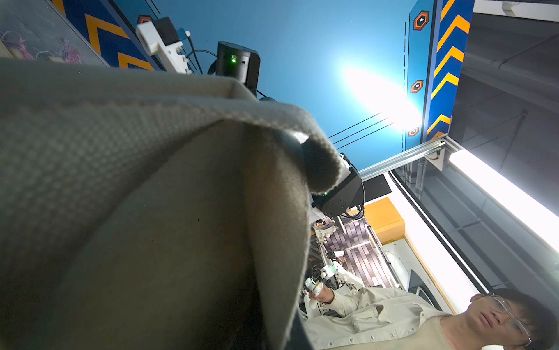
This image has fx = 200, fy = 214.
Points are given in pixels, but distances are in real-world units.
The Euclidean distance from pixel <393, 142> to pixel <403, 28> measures 398 millimeters.
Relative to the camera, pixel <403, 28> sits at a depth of 552 millimeters.
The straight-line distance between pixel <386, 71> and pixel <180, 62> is 616 millimeters.
